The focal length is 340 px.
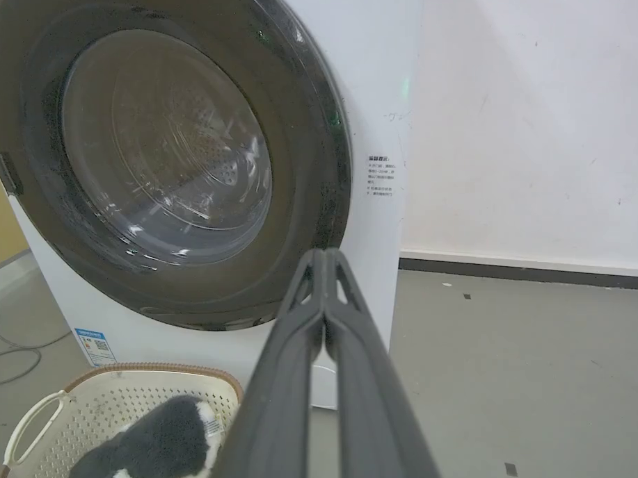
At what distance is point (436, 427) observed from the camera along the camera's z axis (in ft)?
1.995

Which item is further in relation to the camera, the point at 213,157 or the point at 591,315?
the point at 591,315

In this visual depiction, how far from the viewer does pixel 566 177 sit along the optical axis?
2.670 feet

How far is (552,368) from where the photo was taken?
2.317 feet

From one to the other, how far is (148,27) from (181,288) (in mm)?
328

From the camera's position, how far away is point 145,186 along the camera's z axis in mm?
512

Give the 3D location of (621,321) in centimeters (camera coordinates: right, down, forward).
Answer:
(74.8, 20.4, 81.5)

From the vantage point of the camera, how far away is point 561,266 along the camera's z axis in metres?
0.919

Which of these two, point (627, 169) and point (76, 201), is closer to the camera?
point (76, 201)

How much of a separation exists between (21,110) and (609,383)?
1100 millimetres

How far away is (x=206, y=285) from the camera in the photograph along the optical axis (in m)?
0.482

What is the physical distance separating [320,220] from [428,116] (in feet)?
1.860

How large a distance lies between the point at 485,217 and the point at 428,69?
40.3 cm

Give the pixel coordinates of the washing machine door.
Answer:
(305, 132)

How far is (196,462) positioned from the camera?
46.7cm

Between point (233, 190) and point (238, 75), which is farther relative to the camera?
point (233, 190)

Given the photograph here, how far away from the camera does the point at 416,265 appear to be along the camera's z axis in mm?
1008

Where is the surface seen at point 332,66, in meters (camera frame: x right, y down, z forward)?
(0.014, -0.174, 0.342)
